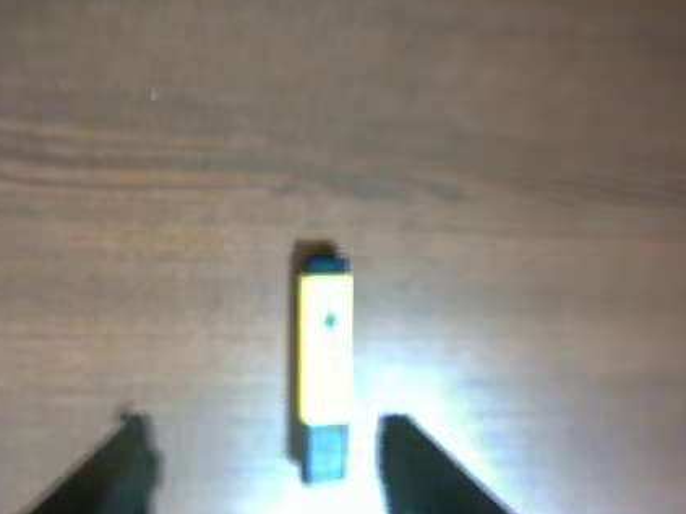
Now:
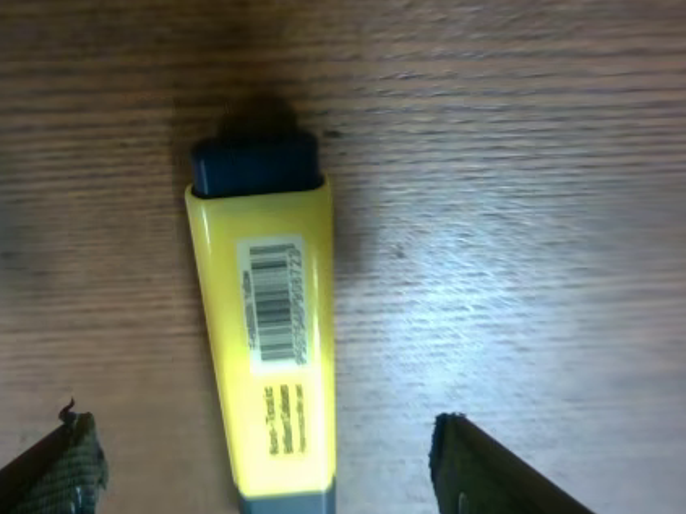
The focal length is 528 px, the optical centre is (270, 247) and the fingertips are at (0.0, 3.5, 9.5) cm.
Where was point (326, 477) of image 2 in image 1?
[347, 417]
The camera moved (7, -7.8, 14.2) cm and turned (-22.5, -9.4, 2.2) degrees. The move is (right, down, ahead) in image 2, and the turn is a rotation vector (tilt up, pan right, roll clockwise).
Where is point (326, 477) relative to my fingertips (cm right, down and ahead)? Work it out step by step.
Match in image 1: (347, 417)
Lens distortion: small
With the camera's turn undone = (347, 417) rotated by (22.5, 9.4, -2.2) degrees = (436, 201)
Parallax in y = 201 - 477 = -276 px
Pixels from centre = 201 - 247 = -46 px
Depth = (focal length * move down - pixels from centre * move ahead) / parallax = (528 * (-7.8) - (-46) * 14.2) / (-276) = (-4118.4 - (-653.2)) / (-276) = -3465.2 / (-276) = 12.6 cm
Right of the camera = (x - centre x) * depth / focal length = (326 - 270) * 12.6 / 528 = 1.3 cm
Down from the camera = (y - centre y) * depth / focal length = (477 - 247) * 12.6 / 528 = 5.5 cm
Offset = (right, down, depth) - fingertips = (1.3, 5.5, 12.6) - (0.0, 3.5, 9.5) = (1.3, 2.0, 3.1) cm
Between the fingers? no
